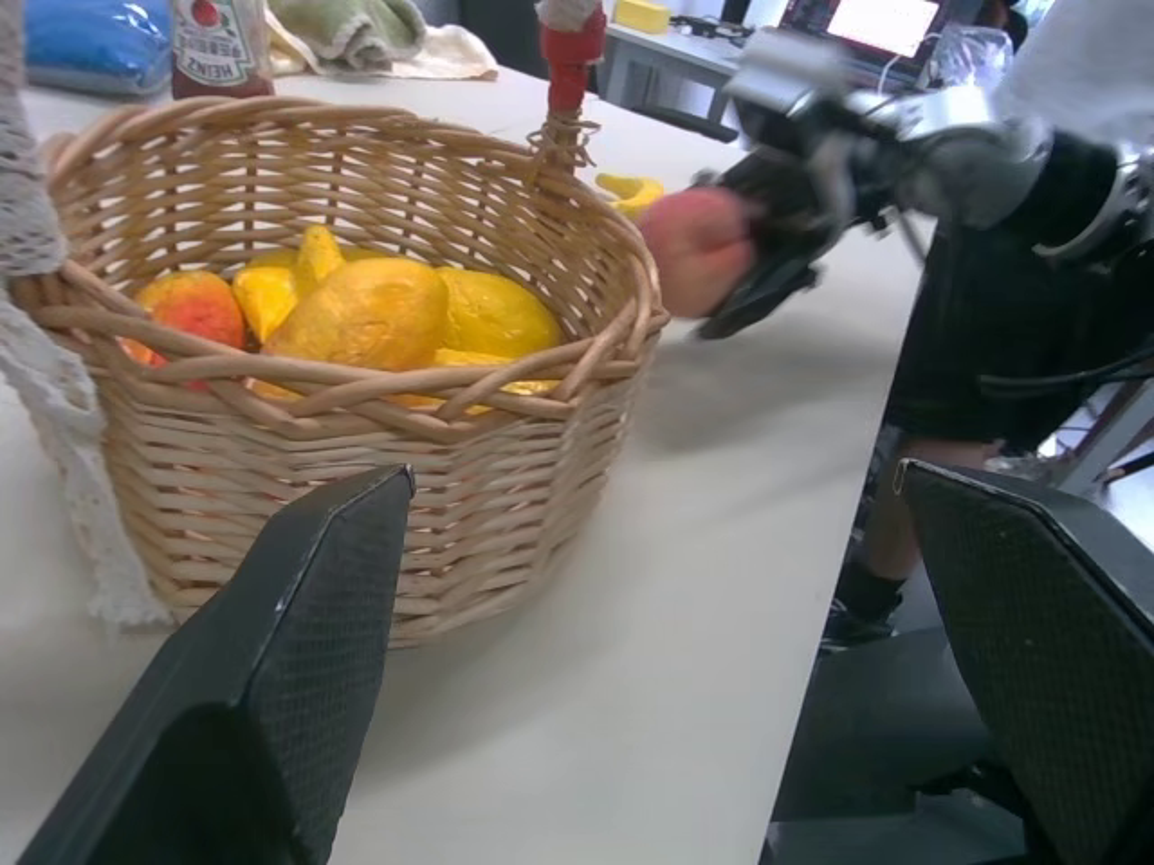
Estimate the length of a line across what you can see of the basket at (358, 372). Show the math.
Real size ≈ 13.3 cm
Opposite edges: (66, 347), (633, 397)
Size in the image = √((633 - 66)² + (397 - 347)²) = 569 px
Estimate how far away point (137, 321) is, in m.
0.142
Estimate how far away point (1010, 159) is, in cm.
34.6
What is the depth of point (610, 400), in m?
0.193
